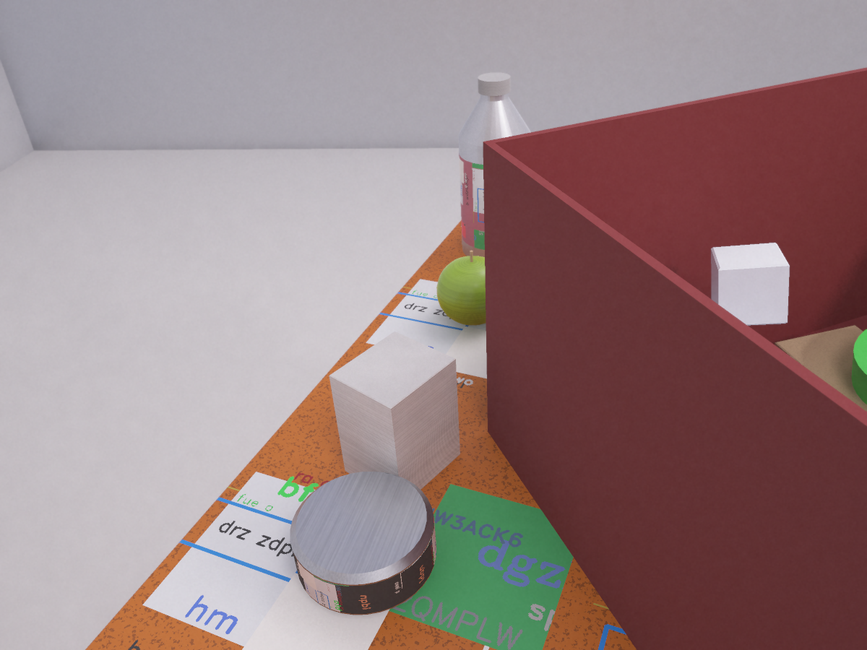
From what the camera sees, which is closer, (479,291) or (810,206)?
(810,206)

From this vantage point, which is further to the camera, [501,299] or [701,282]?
[701,282]

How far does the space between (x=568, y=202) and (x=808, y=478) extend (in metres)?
0.162

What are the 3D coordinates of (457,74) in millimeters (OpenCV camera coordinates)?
(103, -1065, 3133)

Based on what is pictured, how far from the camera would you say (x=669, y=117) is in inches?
17.73

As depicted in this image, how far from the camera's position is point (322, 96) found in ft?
10.697

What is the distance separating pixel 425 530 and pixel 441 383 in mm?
94

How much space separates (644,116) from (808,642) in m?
0.301

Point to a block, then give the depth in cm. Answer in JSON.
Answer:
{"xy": [398, 410], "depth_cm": 44.4}

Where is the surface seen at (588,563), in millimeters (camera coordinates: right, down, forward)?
(89, 138, 425)

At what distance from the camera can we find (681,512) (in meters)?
0.316

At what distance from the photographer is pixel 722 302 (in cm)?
44.6

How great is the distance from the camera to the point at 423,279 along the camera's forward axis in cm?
72.9

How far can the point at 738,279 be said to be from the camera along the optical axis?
17.22 inches

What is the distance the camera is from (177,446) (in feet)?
5.795

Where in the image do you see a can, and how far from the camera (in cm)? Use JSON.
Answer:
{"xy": [364, 542], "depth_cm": 41.8}

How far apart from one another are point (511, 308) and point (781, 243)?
242mm

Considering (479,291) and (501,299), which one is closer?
(501,299)

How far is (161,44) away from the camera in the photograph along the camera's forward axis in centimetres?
322.1
